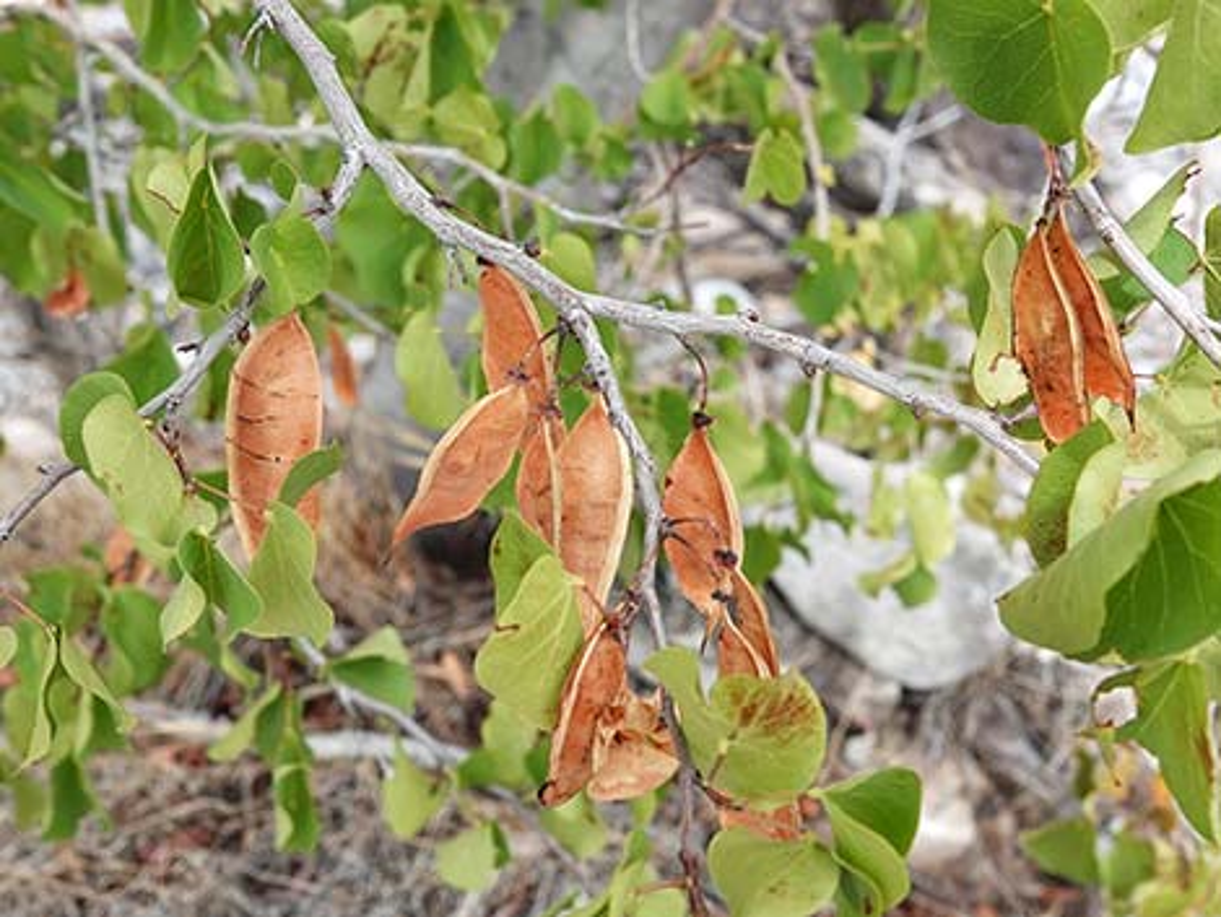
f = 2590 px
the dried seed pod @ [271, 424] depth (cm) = 53.2
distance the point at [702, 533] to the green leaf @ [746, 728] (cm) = 5.0
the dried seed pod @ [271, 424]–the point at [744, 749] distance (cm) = 12.0
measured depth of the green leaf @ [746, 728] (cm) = 49.2
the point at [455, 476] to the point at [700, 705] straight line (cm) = 7.0
